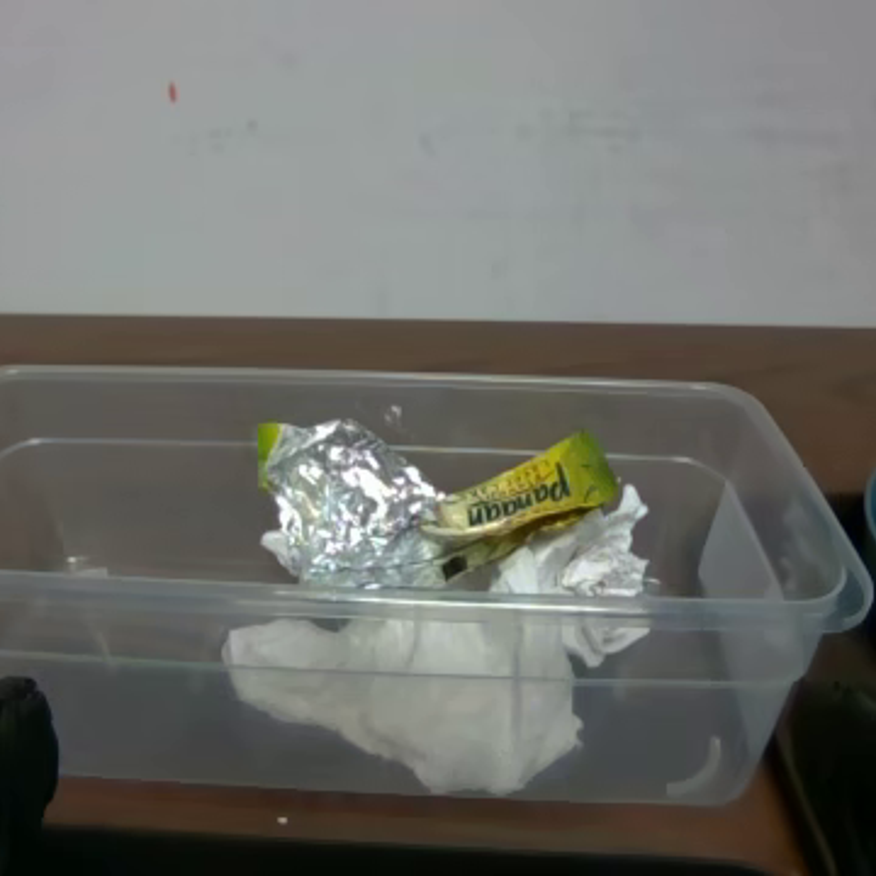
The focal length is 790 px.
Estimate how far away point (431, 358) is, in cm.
54.8
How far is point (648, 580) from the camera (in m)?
0.349
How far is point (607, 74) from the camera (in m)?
0.512
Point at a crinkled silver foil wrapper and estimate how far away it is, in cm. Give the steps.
Position in the image: (356, 500)
Opposite edges: (277, 508), (437, 500)
Size in pixels = sqrt((437 - 277)^2 + (508 - 500)^2) = 160 px
True size: about 6.6 cm
Distance = focal length * true size / size in pixels = 790 * 6.6 / 160 = 32.6 cm
